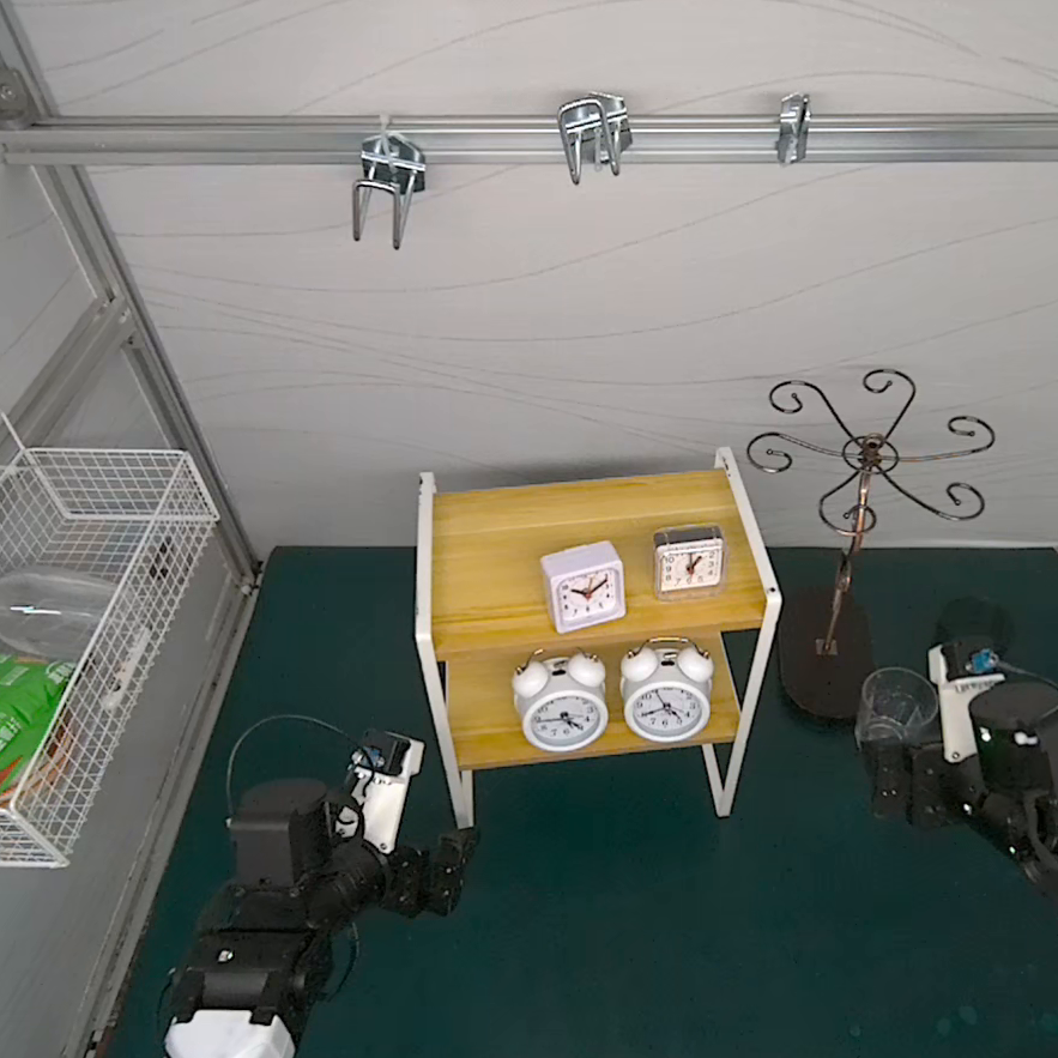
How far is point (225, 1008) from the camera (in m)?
0.525
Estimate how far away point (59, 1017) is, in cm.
82.8
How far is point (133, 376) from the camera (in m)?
0.998
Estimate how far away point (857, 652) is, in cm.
110.5
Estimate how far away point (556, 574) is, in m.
0.677
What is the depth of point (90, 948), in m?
0.923
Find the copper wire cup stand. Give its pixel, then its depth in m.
(826, 632), 1.092 m
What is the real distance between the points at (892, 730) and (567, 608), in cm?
52.2
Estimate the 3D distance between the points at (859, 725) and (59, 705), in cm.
80.0
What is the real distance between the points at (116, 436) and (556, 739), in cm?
60.7
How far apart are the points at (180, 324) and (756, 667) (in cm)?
75.6
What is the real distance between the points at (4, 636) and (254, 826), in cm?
26.3
